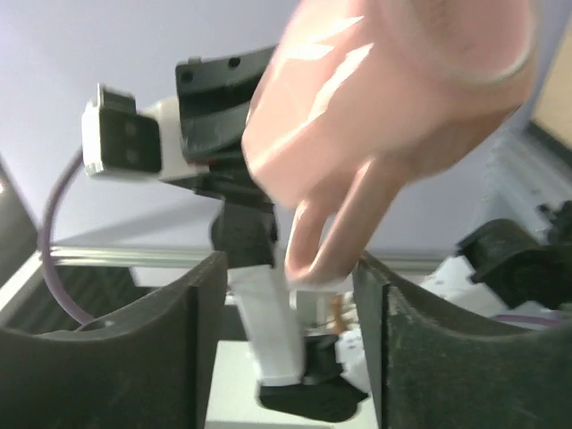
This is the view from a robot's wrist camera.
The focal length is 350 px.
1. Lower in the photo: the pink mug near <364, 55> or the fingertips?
The fingertips are lower in the photo.
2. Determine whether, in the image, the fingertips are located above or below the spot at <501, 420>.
The fingertips appear above the spot at <501, 420> in the image.
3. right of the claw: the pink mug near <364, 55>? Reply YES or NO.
YES
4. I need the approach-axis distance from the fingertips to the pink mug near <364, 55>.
Roughly 8 millimeters ahead of the tips.
